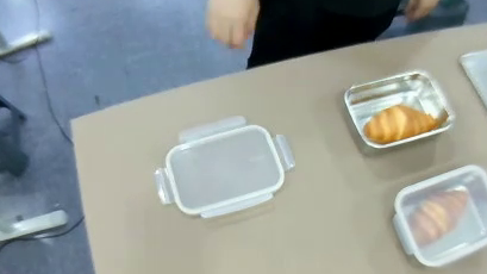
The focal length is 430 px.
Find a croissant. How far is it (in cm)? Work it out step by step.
Position in the image: (400, 122)
Endpoints: (395, 106), (404, 139)
Size in pixels = √((404 − 395)² + (139 − 106)²) = 34 px
Real size ≈ 5.8 cm
Depth = focal length × real size / size in pixels = 430 × 5.8 / 34 = 73.4 cm
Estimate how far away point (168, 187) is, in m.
0.72
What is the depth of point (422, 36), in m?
0.85
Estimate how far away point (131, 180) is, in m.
0.73
